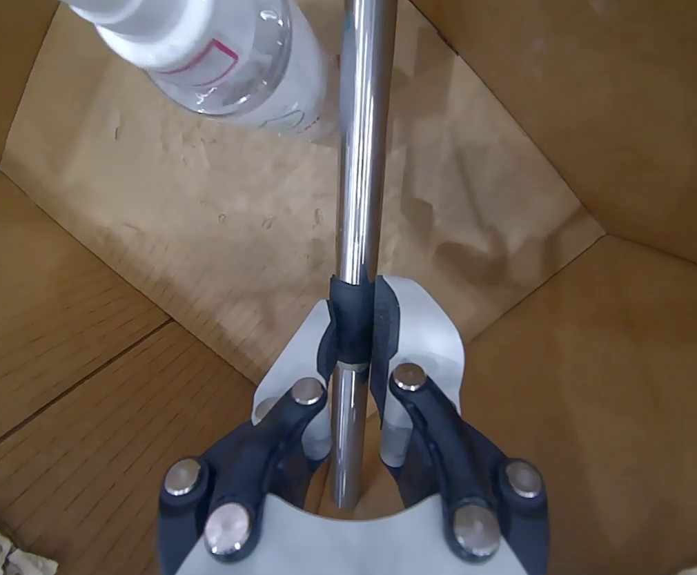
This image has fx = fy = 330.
what is distance of the thin shiny metal rod at (359, 130) to the camera
(in meters) Tell me briefly.
From the lens, the thin shiny metal rod at (359, 130) is about 0.093 m away.
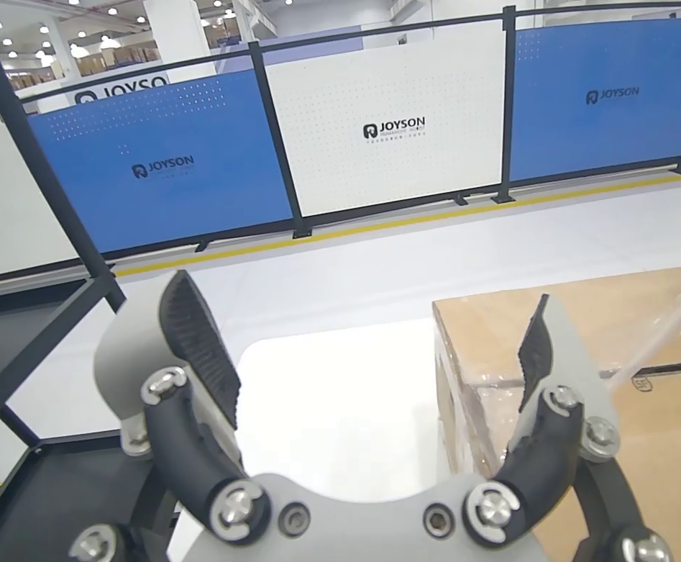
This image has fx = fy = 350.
what is distance of the spot at pixel (592, 504) to the camera
(in meters) Tell me briefly.
From the lens, the spot at pixel (592, 504) is about 0.069 m away.
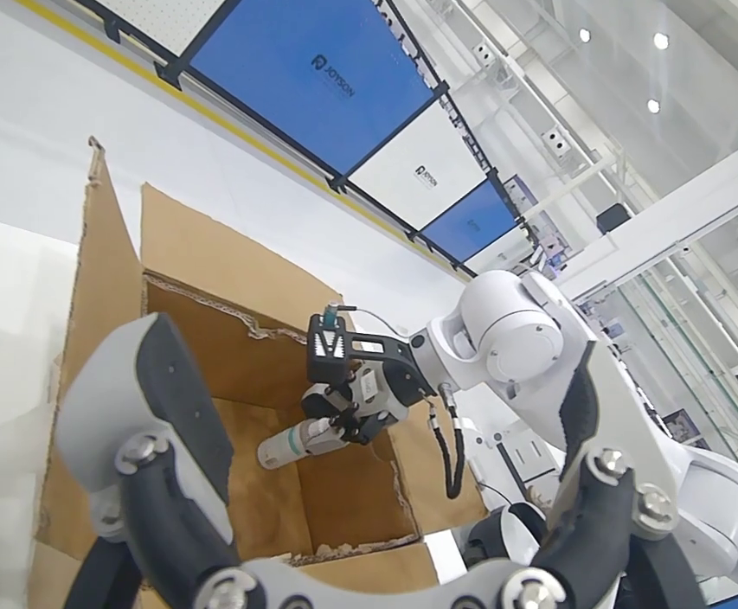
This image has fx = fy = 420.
what is distance of the spot at pixel (660, 52) to the camera
(in meters) Tell me briefly.
From the lens, the spot at pixel (660, 52) is about 5.068 m away.
